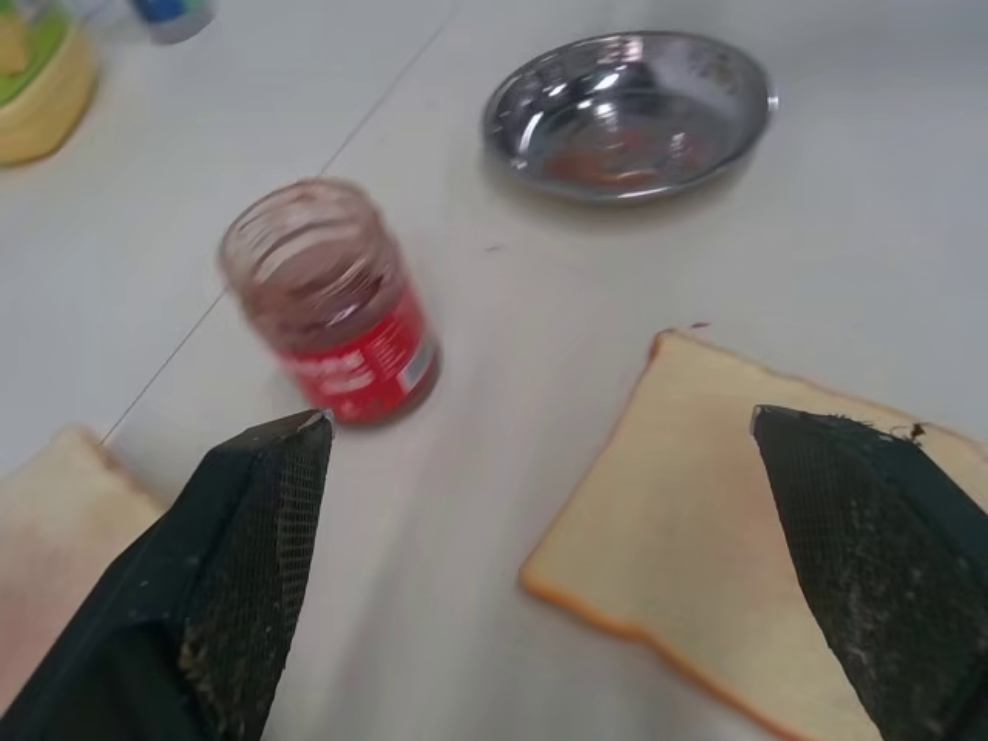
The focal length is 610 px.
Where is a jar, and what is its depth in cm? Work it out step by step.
Pixel: (311, 261)
Opposite edges: (276, 191), (389, 418)
Span in the image = √((389 − 276)² + (418 − 191)²) = 254 px
True span ≈ 8.8 cm
Distance from the camera = focal length × true span / span in the image = 610 × 8.8 / 254 = 21.1 cm
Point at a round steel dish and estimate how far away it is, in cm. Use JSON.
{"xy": [622, 116], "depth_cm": 32.6}
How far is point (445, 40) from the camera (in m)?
0.431
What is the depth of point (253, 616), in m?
0.069
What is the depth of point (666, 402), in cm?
20.8
